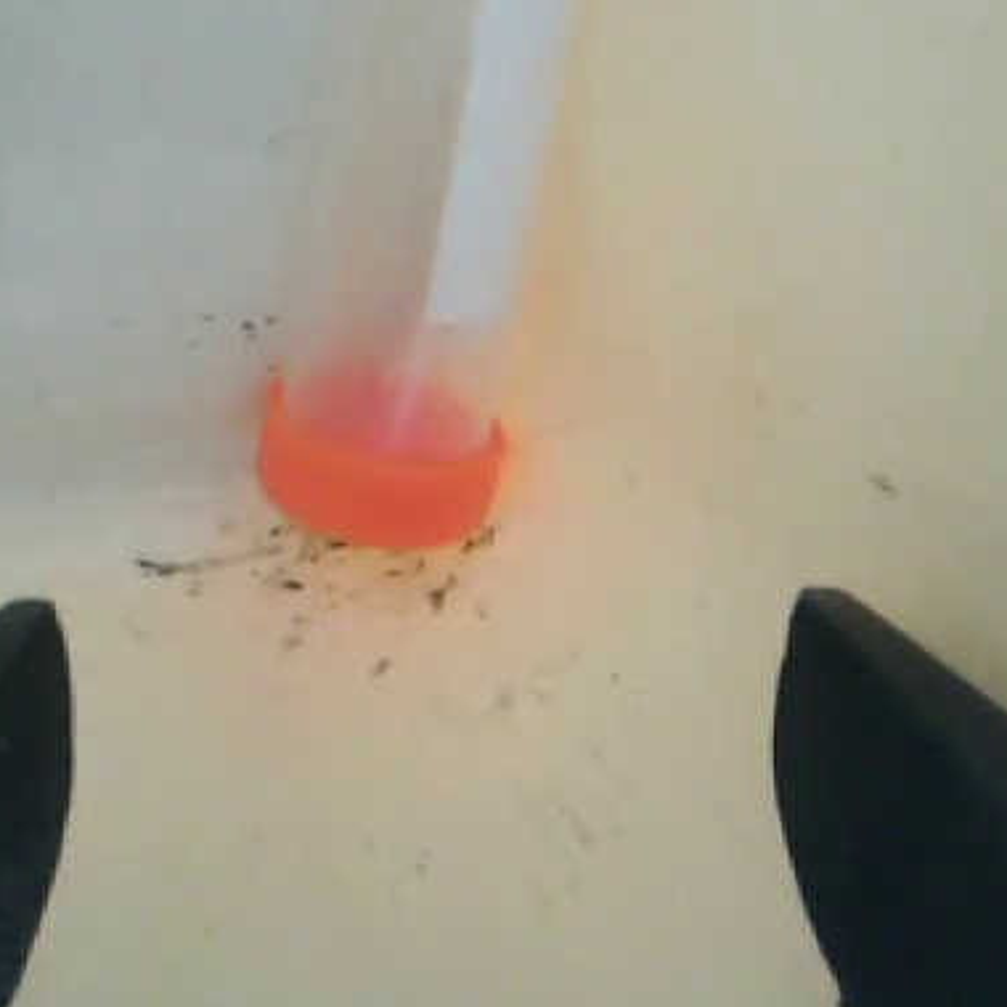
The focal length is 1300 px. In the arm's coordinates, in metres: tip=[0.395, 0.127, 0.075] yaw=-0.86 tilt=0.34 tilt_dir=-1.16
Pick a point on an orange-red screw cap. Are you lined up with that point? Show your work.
Orange-red screw cap: at (374, 465)
Where the gripper would land: (254, 340)
Error right in the picture: about 0.017 m
Error up in the picture: about -0.021 m
Picture right, in the arm's axes = (cos(yaw), sin(yaw)) = (cos(-0.86), sin(-0.86)) = (0.652, -0.758)
Picture up, in the arm's axes = (-sin(yaw), cos(yaw)) = (0.758, 0.652)
Move = error right * picture right + error up * picture up = 0.017 * (0.652, -0.758) + (-0.021) * (0.758, 0.652) = (-0.005, -0.027) m
Goal = tip + move = (0.395, 0.127) + (-0.005, -0.027) = (0.390, 0.100) m
Length of the move = sqrt((-0.005)^2 + (-0.027)^2) = 0.027 m
Lined up (within 0.02 m)? 0.027 >= 0.02, so no
